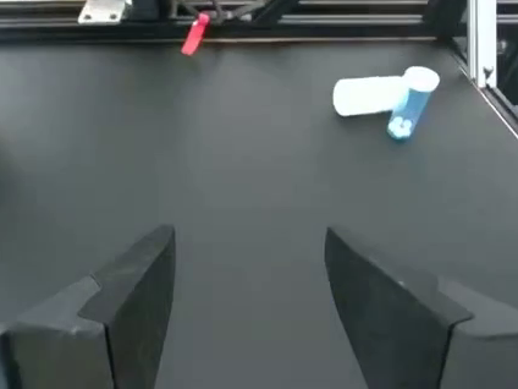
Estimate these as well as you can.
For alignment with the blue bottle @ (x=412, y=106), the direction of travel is right.
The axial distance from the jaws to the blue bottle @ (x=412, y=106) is 0.242 metres.
